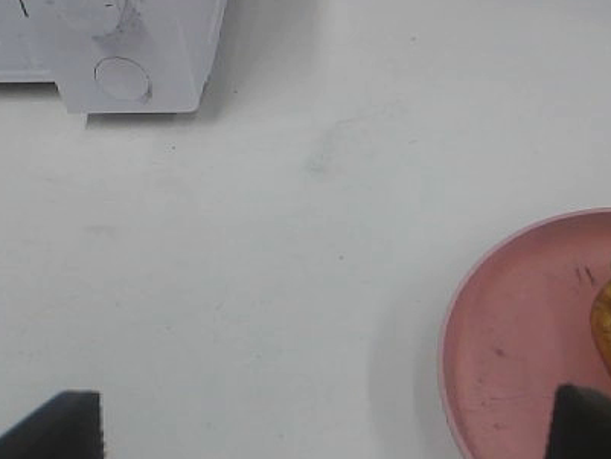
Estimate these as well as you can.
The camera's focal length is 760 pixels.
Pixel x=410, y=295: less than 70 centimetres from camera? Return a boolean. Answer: True
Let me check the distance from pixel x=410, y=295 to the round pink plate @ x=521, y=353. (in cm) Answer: 7.0 centimetres.
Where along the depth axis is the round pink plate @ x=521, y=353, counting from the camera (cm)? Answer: 39.5 centimetres.
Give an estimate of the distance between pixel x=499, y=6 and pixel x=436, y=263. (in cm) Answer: 26.9 centimetres.
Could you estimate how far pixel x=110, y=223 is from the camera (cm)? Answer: 48.7 centimetres.
